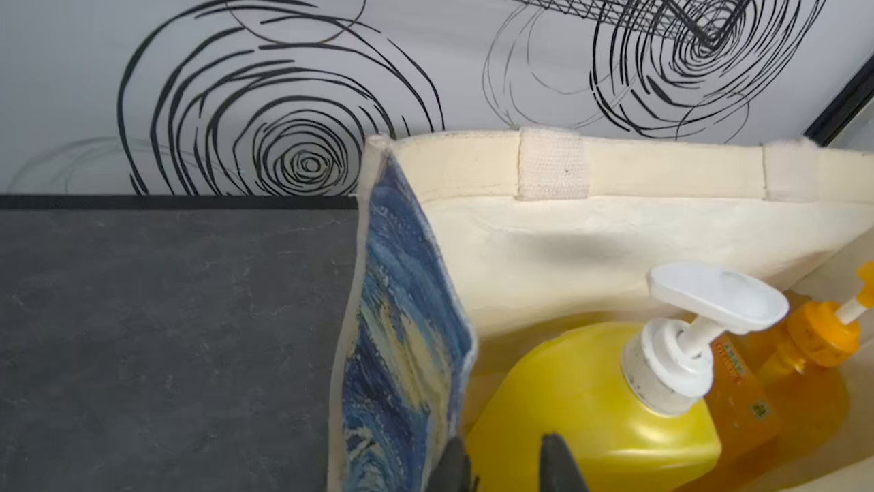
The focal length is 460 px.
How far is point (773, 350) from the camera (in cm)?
30.6
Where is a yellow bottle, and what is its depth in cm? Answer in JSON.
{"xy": [614, 383], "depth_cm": 20.9}
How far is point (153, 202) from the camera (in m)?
0.45
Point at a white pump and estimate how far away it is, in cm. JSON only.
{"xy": [733, 300], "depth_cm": 16.7}
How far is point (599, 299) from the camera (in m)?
0.26
